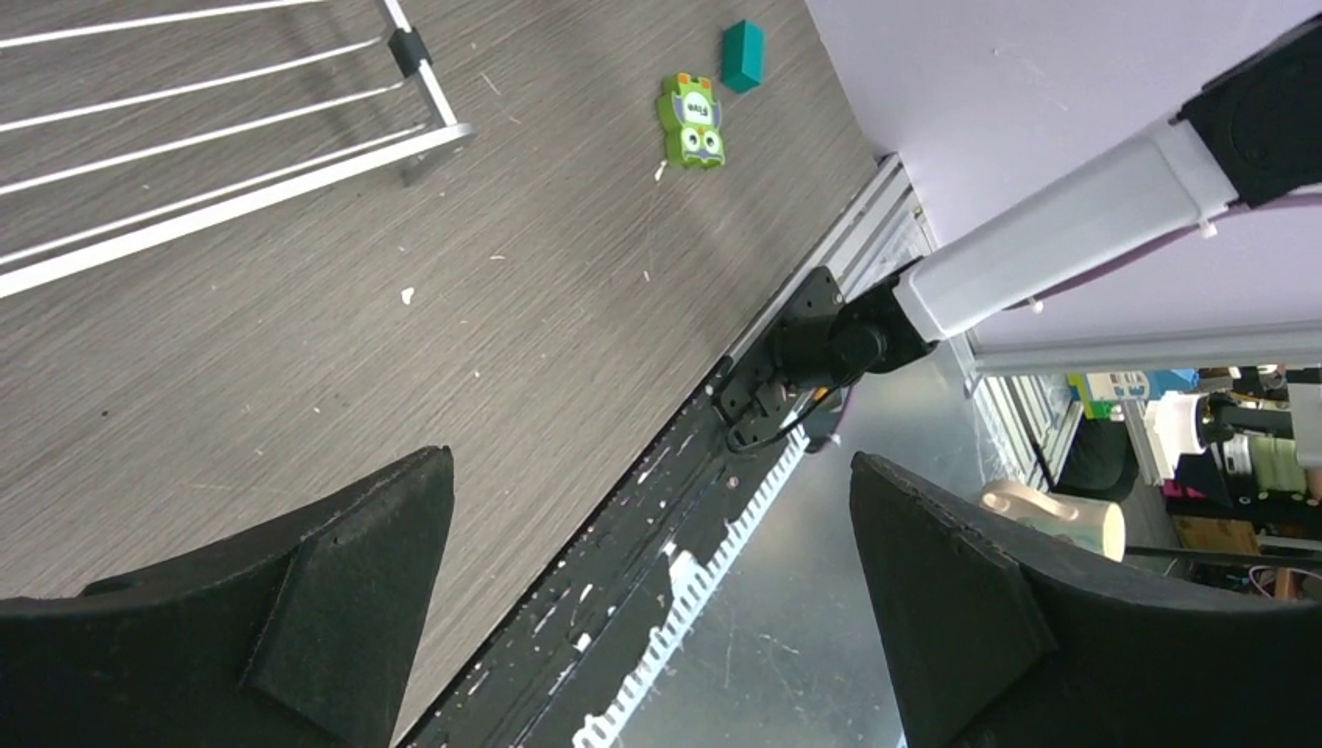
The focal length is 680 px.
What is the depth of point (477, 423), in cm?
42.3
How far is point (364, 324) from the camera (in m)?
0.38
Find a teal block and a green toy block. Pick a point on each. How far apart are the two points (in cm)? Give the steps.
Teal block: pixel (745, 42), depth ≈ 56.9 cm
Green toy block: pixel (686, 102), depth ≈ 52.7 cm
Gap across the image ≈ 8.6 cm
Depth gap = 56.9 - 52.7 = 4.2 cm
Total distance = sqrt(gap across the image^2 + depth gap^2) = sqrt(8.6^2 + 4.2^2) = 9.6 cm
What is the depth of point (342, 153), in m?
0.38
